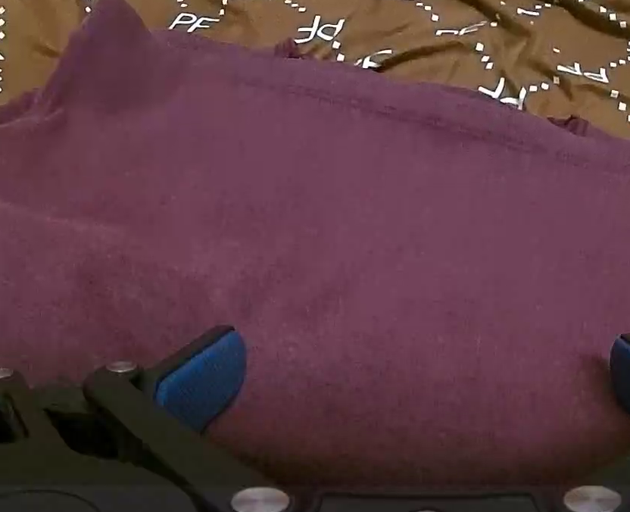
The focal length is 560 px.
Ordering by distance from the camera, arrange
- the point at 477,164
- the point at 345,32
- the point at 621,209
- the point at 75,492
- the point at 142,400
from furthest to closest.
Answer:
the point at 345,32 > the point at 477,164 > the point at 621,209 > the point at 142,400 > the point at 75,492

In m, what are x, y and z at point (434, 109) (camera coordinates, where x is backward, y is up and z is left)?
(-0.285, 0.076, -0.061)

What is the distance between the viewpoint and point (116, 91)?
29.8cm

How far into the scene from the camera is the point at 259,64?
0.317m

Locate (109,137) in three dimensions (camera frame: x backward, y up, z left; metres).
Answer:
(-0.267, 0.056, 0.105)

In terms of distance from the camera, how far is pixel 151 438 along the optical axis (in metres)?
0.076

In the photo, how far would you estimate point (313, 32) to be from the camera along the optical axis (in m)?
0.357

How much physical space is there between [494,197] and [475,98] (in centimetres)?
6.6

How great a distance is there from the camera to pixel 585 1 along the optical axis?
332mm

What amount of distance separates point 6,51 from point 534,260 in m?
0.353

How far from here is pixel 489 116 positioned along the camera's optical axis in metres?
0.277

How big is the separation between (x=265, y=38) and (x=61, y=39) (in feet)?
0.489

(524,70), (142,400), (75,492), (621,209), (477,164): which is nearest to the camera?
(75,492)

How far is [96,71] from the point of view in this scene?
0.978 feet

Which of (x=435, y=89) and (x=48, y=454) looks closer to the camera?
(x=48, y=454)

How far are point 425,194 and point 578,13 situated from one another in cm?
21.4

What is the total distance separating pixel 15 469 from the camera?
6.4cm

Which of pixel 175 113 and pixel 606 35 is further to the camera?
pixel 606 35

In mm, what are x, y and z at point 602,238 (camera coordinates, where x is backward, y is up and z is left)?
(-221, 6, -122)

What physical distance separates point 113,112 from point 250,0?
0.154 metres

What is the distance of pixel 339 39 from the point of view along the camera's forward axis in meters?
0.344

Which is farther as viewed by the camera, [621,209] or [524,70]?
[524,70]

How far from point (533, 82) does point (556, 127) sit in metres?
0.047
